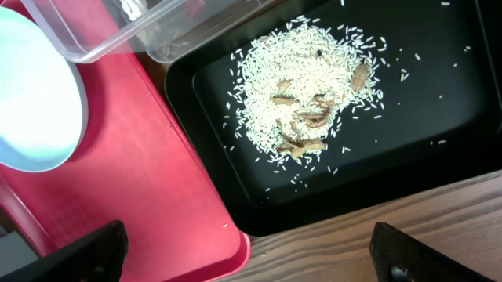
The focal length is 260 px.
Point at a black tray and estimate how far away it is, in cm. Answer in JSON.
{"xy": [396, 167], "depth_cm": 24.6}
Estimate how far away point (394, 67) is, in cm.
22.1
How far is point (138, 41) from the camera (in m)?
0.186
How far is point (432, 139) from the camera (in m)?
0.233
